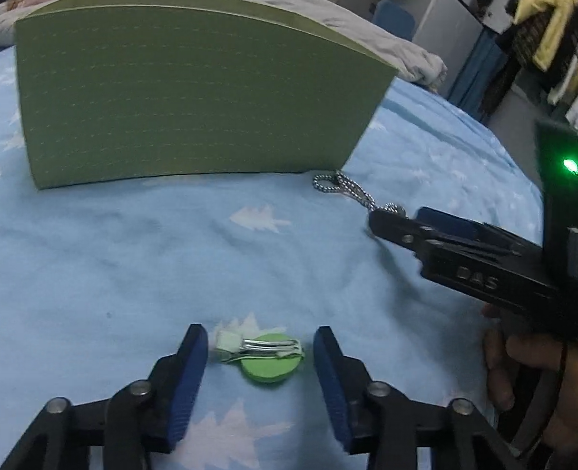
Question: How far is it from the green box at <191, 93> over to the small green hair clip at <264, 355>? (in centimeters) Round it.
Answer: 14 centimeters

Question: How far is it from the point at <22, 341> over to the blue bedsheet at <76, 270>? (in centimeters) Round it.
Answer: 5 centimeters

Question: How far is it from the point at <286, 195> over to the point at <262, 130>? (in centimeters) Round it.
Answer: 5 centimeters

Question: How far is it from the point at <353, 456> over to the point at <61, 152>? (in centimeters) Round it.
Answer: 21 centimeters

Question: How far is it from the point at <366, 253> over to the point at <273, 124>? (in centimeters) Round it.
Answer: 10 centimeters

